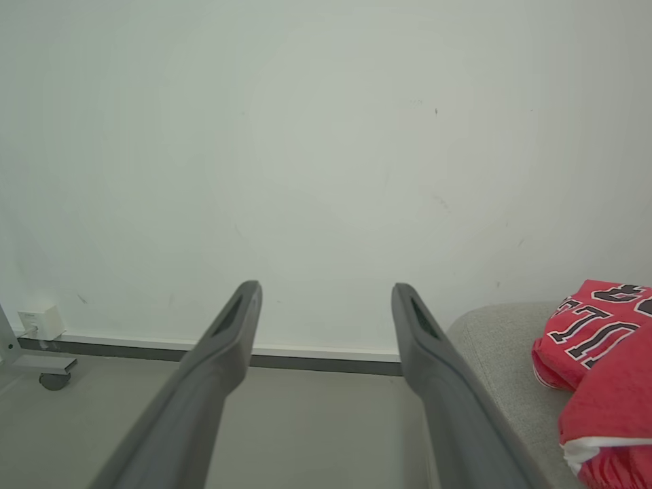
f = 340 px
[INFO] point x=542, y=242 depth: 62.7 centimetres.
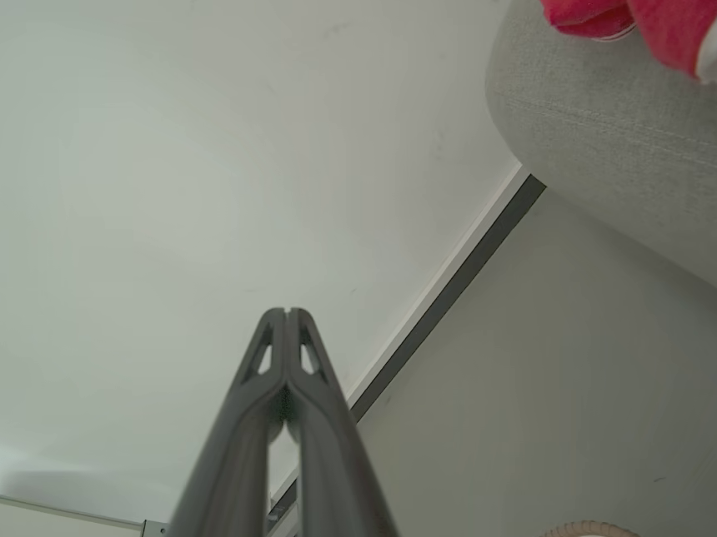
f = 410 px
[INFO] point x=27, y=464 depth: 82.0 centimetres.
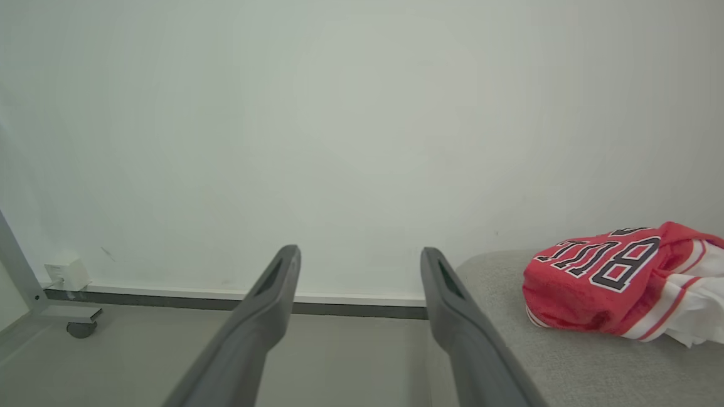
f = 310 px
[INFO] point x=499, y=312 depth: 33.7 centimetres.
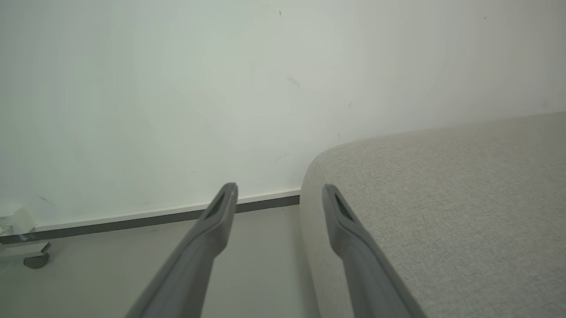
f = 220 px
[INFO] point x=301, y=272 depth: 58.1 centimetres.
